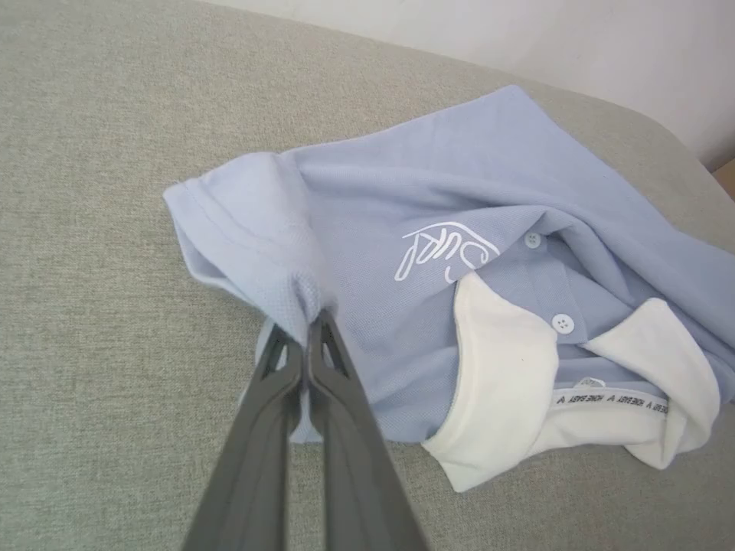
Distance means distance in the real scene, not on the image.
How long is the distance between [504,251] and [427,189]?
0.206 feet

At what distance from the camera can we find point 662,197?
43.9 cm

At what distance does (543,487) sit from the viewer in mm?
206

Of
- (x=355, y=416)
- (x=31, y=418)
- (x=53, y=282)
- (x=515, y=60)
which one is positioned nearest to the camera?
(x=355, y=416)

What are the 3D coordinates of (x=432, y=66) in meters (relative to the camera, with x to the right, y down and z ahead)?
(0.065, -0.212, 0.396)

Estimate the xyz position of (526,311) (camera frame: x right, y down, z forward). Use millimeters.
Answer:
(90, 21, 225)

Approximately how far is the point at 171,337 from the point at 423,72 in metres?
0.347

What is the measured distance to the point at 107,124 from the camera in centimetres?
19.6

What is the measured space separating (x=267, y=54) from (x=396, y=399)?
11.04 inches

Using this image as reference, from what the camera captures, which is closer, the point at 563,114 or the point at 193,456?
the point at 193,456

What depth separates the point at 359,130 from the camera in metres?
0.275

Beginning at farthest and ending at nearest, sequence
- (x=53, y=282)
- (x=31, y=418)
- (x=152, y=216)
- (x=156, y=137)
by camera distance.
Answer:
1. (x=156, y=137)
2. (x=152, y=216)
3. (x=53, y=282)
4. (x=31, y=418)

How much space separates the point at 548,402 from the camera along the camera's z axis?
17.4 cm

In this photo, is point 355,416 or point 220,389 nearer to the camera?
point 355,416

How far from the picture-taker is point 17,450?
119mm

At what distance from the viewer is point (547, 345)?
0.641ft

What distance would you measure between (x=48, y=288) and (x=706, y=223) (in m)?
0.603

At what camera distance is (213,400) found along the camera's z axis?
15.3 cm

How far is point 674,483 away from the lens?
0.247 m

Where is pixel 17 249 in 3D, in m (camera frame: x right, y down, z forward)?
(-0.155, -0.012, 0.146)

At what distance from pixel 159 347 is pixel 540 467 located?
20.6 cm

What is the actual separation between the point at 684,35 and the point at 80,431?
3.126 ft

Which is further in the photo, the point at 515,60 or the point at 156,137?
the point at 515,60
